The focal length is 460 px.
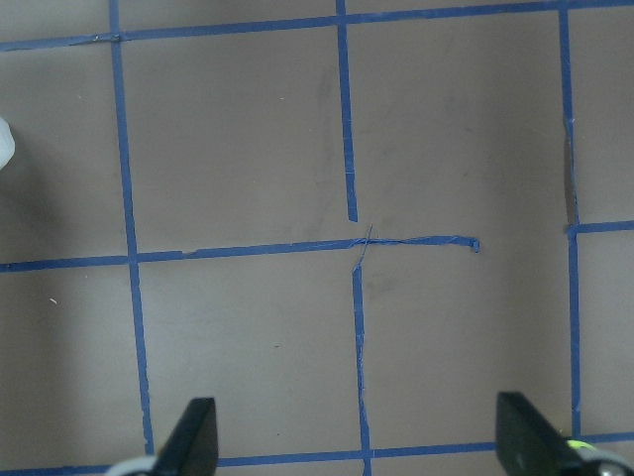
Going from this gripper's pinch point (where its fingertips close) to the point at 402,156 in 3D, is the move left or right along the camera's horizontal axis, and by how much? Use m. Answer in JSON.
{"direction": "right", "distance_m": 0.079}

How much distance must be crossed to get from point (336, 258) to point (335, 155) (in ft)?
0.367

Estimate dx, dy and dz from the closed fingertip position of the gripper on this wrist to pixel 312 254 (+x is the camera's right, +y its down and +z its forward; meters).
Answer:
(-0.018, -0.042, 0.344)

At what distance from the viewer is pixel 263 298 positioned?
1.668 ft

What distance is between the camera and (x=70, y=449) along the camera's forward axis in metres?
0.521

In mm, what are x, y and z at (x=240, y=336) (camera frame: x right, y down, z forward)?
(-87, 108, 511)

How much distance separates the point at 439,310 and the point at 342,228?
0.141m

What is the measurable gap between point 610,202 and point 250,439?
0.477 m

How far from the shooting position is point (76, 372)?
51.5 centimetres

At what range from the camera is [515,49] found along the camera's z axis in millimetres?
488

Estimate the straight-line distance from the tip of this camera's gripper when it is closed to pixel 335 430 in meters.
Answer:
0.391

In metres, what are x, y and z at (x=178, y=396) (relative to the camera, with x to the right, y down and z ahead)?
(-0.157, 0.176, 0.516)

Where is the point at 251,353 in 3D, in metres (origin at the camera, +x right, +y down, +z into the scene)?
(-0.075, 0.127, 0.513)

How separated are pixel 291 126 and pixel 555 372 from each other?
399mm

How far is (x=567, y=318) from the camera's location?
508 millimetres

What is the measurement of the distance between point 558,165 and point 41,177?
56.1 cm

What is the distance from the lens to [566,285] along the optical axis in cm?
50.5

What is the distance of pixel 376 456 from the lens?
1.707 ft

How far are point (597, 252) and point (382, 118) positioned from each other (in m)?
0.277

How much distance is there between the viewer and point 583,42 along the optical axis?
0.487 m

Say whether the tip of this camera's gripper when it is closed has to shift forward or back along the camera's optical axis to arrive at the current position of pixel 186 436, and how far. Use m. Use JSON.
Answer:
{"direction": "back", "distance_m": 0.040}

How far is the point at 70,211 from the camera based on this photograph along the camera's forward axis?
503 millimetres
